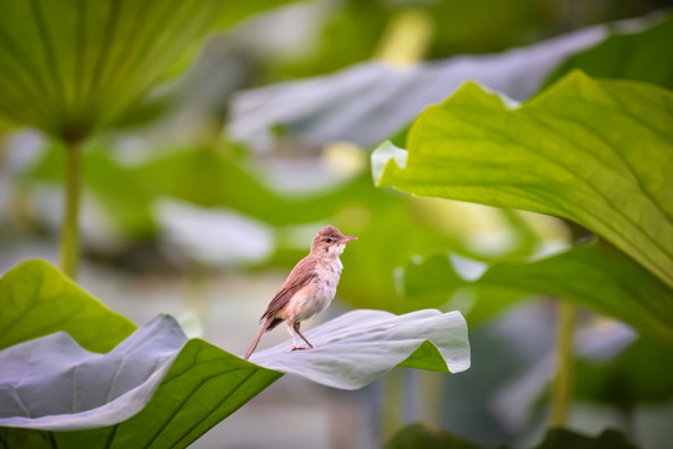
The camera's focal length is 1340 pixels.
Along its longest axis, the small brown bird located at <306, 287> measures 0.5 ft.
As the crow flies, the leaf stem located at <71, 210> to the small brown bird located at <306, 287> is 2.6 ft.
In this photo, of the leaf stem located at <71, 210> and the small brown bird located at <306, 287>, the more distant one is the leaf stem.
